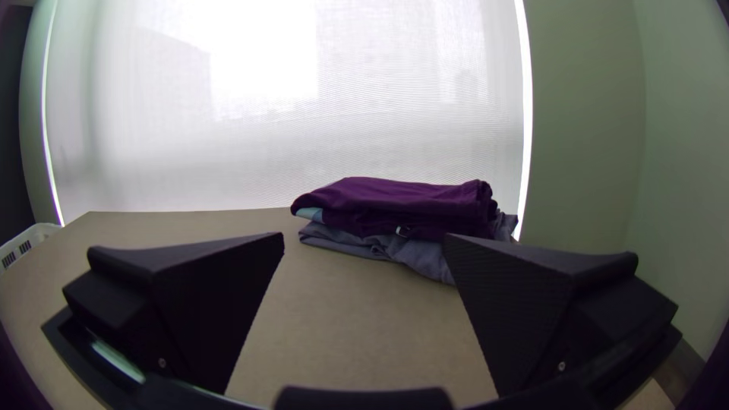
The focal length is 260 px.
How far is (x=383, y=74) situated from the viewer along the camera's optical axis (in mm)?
562

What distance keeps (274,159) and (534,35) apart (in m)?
0.765

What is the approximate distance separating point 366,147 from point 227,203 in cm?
37.5

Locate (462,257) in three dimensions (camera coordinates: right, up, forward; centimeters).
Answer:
(3.7, -3.1, 9.1)

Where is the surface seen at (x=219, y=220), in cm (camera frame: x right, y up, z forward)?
(-31.5, -10.0, 49.4)

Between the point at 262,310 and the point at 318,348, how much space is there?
88 mm

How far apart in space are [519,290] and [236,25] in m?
0.683

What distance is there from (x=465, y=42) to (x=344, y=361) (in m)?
0.674

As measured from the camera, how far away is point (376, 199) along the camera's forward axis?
14.07 inches

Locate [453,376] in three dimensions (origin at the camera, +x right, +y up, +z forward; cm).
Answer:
(7.3, -16.7, 15.8)

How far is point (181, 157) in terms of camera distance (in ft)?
1.814

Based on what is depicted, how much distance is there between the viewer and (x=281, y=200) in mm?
604

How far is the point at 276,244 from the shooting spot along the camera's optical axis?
99 mm

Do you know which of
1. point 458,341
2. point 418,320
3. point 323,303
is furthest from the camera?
point 323,303

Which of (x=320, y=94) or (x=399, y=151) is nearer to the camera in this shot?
(x=320, y=94)

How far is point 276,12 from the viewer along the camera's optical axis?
500 millimetres

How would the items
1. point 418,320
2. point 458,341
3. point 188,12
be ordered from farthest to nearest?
1. point 188,12
2. point 418,320
3. point 458,341

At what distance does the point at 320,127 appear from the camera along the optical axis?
0.576 meters

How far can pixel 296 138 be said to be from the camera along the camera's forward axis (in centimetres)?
57.6

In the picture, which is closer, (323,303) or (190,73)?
(323,303)

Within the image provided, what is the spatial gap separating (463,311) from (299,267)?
8.64 inches

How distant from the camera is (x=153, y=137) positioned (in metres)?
0.531

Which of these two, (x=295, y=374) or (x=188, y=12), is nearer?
(x=295, y=374)
